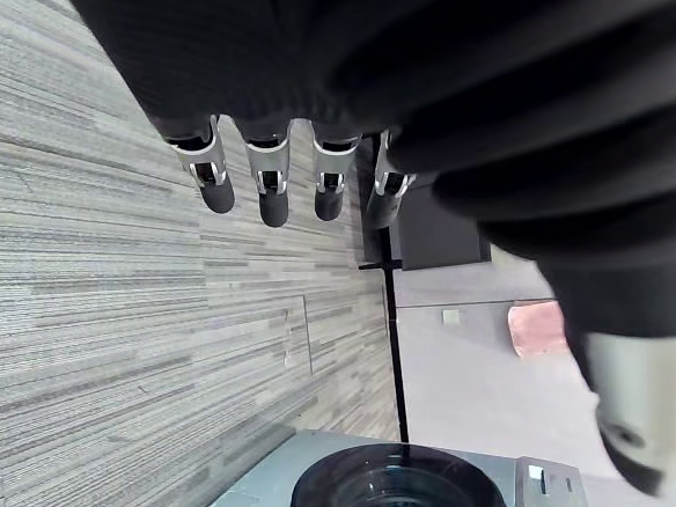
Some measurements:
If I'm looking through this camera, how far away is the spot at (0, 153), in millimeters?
around 567 millimeters
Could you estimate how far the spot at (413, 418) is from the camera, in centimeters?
around 215.7 centimeters
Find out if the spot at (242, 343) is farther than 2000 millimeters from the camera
no
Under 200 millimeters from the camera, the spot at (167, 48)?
yes
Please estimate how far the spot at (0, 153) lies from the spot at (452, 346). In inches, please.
around 81.1 inches
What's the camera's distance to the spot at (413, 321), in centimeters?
around 217.7 centimeters
